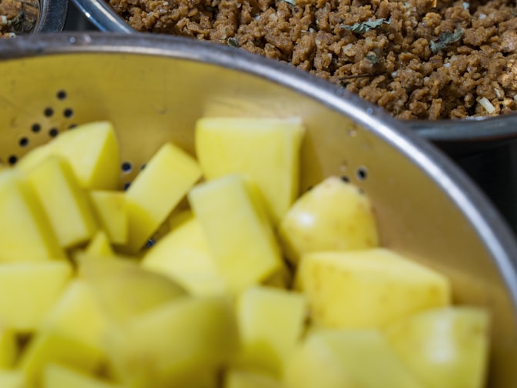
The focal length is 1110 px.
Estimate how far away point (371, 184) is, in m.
0.322
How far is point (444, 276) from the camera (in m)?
0.307
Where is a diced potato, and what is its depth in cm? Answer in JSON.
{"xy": [368, 288], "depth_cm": 30.0}
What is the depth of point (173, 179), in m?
0.333
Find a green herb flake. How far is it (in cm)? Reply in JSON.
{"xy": [366, 25], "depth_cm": 44.7}
